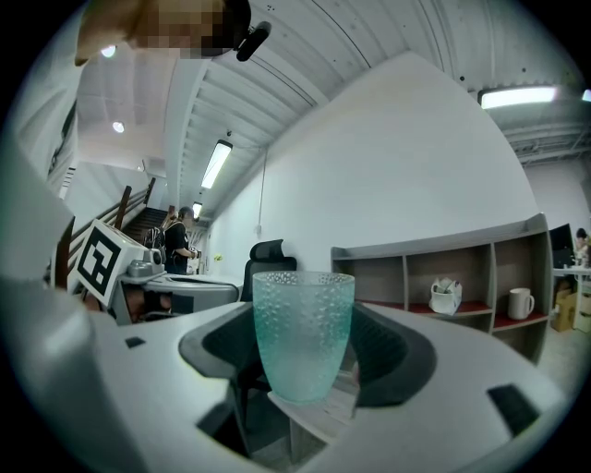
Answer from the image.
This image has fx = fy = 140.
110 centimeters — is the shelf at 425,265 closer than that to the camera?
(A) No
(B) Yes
B
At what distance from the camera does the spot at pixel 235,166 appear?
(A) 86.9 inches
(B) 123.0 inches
A
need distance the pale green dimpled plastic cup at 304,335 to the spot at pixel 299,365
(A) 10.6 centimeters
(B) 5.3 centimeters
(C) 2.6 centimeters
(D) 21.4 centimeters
C
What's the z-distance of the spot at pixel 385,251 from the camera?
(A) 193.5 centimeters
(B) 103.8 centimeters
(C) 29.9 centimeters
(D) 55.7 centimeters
D
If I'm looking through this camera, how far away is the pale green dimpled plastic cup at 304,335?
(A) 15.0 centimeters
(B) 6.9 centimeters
B
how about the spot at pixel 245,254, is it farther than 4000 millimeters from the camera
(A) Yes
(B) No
B
